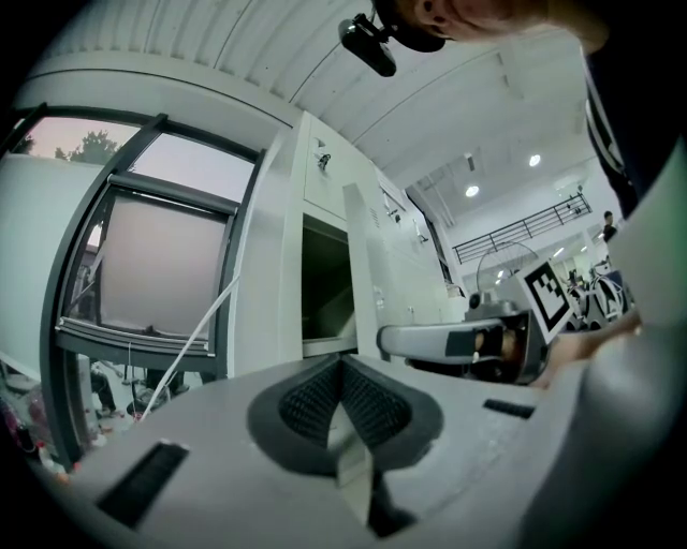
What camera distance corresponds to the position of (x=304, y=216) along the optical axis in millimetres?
265

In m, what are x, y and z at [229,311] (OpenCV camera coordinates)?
(-0.532, 0.170, 0.654)

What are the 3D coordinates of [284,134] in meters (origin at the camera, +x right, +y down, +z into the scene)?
(-0.447, -1.074, 0.965)

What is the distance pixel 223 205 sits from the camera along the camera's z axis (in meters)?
0.77

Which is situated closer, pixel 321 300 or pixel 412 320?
pixel 412 320

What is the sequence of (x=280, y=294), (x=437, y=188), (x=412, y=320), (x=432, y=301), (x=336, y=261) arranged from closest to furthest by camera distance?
(x=280, y=294)
(x=412, y=320)
(x=336, y=261)
(x=432, y=301)
(x=437, y=188)

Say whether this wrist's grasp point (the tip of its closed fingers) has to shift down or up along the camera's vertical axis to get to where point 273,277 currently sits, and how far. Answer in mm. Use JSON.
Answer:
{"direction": "up", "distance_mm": 50}

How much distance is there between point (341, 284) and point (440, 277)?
57.4 centimetres

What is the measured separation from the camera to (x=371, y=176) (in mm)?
552

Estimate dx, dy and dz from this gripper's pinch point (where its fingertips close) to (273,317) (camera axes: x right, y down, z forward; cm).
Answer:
(-9.7, 0.1, 8.2)

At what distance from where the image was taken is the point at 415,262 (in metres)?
0.57

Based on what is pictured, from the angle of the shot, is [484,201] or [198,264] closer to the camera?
[198,264]

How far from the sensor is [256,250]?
35.0 cm

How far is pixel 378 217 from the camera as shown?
1.504 feet

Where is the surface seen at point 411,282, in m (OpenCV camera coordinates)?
(0.209, 0.023, 0.476)

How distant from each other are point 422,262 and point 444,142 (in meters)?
1.50

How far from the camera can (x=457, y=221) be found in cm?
538.0

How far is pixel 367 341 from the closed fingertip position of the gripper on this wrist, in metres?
0.04

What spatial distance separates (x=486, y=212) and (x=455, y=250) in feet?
6.05

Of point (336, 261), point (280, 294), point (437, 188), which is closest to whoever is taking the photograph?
point (280, 294)

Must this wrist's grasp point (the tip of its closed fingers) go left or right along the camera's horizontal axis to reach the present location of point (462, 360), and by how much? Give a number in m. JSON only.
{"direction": "right", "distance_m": 0.082}

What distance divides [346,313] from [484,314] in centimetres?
41.2

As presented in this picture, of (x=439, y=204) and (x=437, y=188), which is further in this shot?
(x=439, y=204)

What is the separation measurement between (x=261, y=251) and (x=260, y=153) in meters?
1.33

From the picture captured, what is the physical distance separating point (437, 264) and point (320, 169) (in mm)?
772

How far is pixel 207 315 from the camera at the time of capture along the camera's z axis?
41.5 cm

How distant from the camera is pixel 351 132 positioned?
4.181 feet
